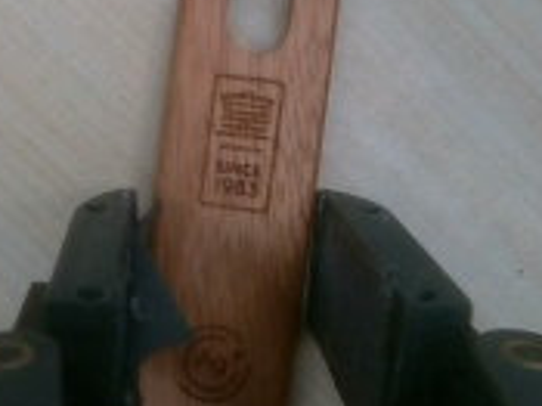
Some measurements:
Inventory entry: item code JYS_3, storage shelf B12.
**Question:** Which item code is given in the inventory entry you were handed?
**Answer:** JYS_3

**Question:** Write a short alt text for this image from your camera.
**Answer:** A flat wooden handle with burned-in markings sits between two dark gripper fingers above a pale surface.

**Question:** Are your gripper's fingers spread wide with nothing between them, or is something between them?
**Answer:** Something is between them

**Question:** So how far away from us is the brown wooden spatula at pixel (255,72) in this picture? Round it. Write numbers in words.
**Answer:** Eleven centimetres

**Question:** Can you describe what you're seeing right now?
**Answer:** I see a flat piece of brown wood, like a utensil handle, with a rounded slot at the top and engraved markings, between my dark gripper fingers over a light surface.

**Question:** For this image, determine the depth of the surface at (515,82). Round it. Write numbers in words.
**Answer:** Twelve centimetres

